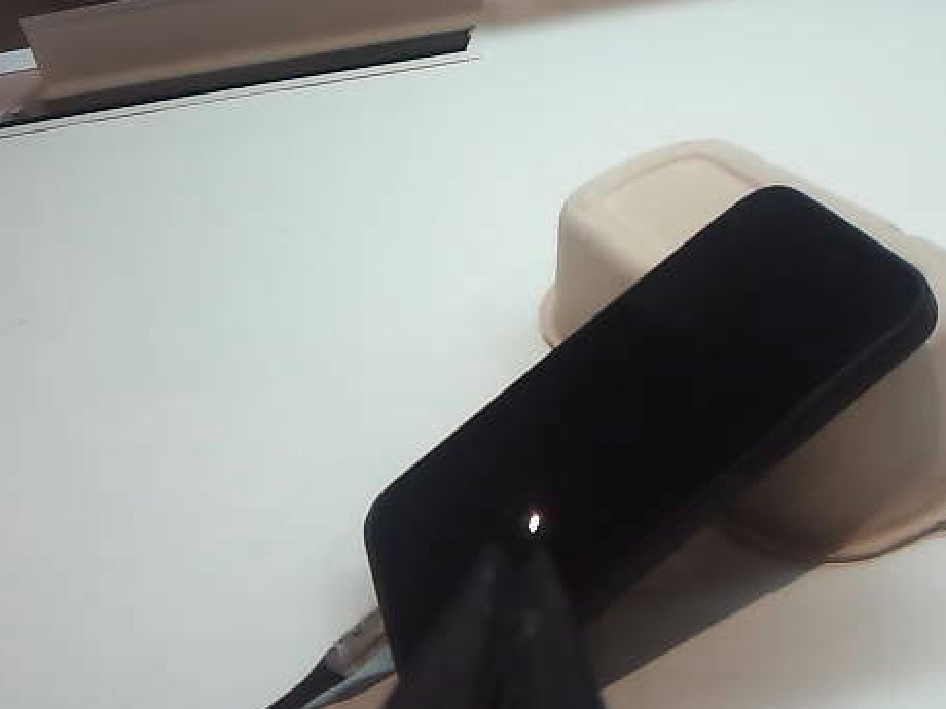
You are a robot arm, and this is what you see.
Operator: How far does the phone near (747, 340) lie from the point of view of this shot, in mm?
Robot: It's roughly 248 millimetres from the lens.
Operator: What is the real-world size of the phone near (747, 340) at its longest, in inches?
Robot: I'd put the phone near (747, 340) at 6.4 inches.
